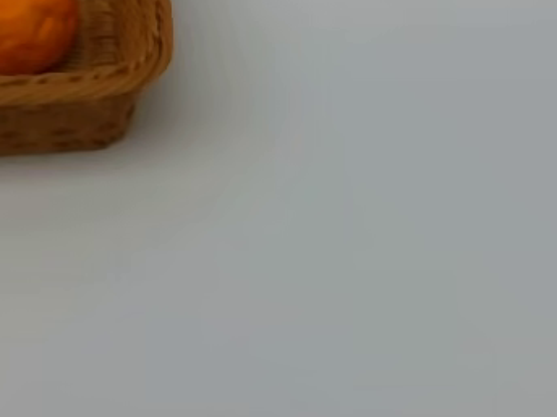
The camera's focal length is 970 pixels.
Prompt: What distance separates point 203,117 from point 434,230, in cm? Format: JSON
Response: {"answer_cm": 14.8}

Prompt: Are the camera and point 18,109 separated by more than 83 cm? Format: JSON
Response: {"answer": false}

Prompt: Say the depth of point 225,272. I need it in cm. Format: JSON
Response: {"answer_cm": 47.4}

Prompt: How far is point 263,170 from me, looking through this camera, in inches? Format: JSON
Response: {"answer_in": 20.6}

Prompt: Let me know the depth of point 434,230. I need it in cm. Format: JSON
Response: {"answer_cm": 49.5}

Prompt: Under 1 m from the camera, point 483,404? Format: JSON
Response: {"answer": true}

